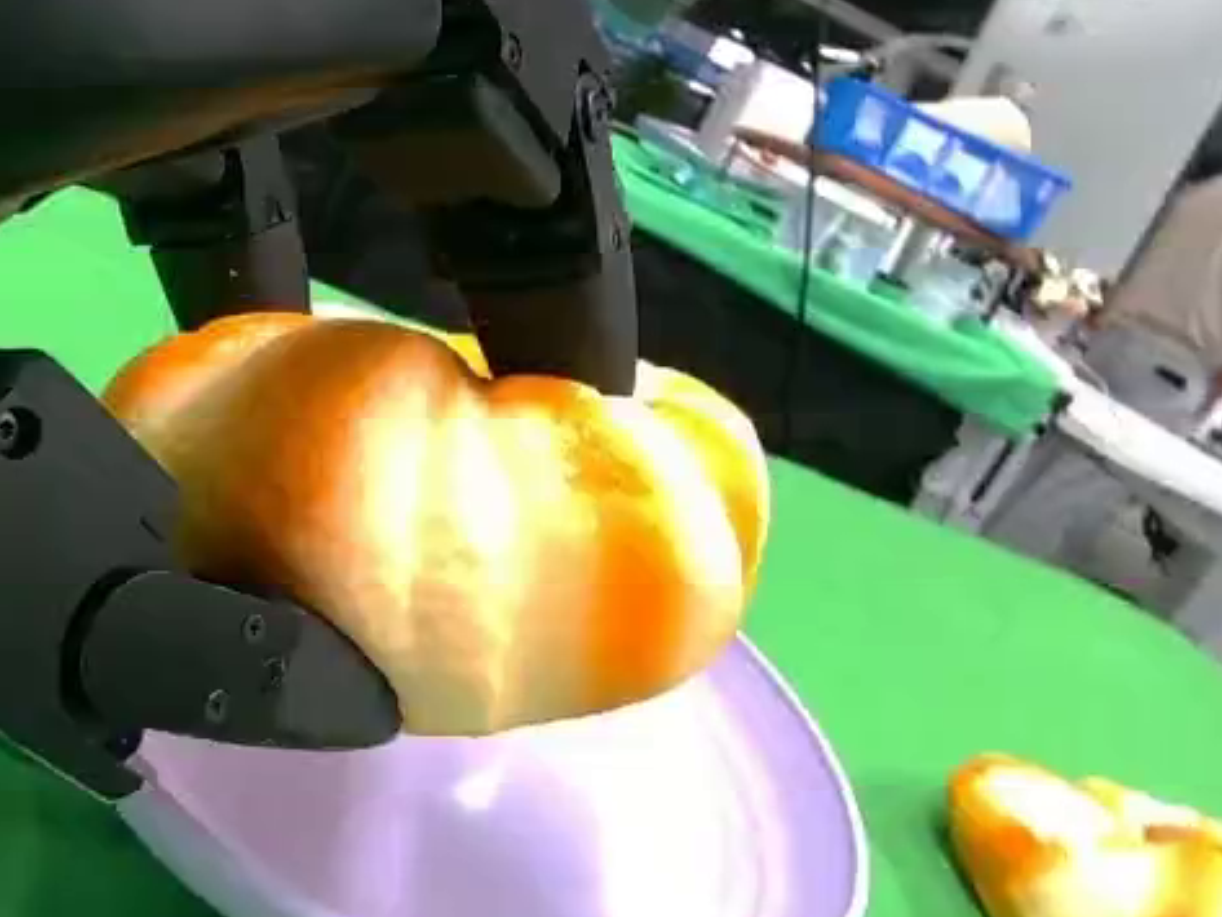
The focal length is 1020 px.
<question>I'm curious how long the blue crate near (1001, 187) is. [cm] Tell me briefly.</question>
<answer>About 22.3 cm, I think.</answer>
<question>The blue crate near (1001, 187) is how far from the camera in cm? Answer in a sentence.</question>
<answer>The blue crate near (1001, 187) sits about 92.2 cm away.</answer>
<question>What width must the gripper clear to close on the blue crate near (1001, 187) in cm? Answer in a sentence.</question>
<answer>That'd be about 6.4 cm.</answer>
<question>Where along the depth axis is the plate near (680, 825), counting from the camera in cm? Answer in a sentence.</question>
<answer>It's roughly 22.6 cm from the lens.</answer>
